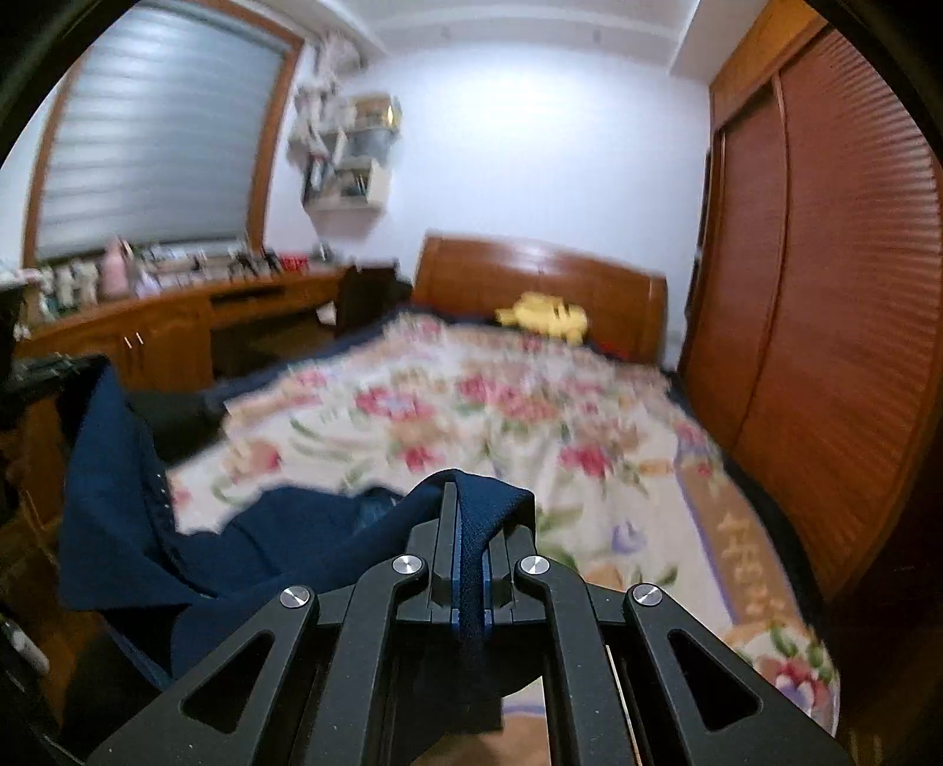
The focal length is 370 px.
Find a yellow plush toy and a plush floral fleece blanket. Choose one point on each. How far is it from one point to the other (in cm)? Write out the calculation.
Yellow plush toy: at (538, 312), depth ≈ 184.6 cm
Plush floral fleece blanket: at (636, 498), depth ≈ 60.6 cm
Gap in the image plane ≈ 62.0 cm
Depth gap = 184.6 - 60.6 = 124.0 cm
Distance = sqrt(gap in the image plane^2 + depth gap^2) = sqrt(62.0^2 + 124.0^2) = 138.6 cm
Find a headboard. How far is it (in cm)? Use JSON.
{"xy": [463, 277], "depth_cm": 196.9}
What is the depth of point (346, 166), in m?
1.879
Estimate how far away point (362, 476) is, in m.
0.638
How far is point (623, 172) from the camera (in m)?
1.636
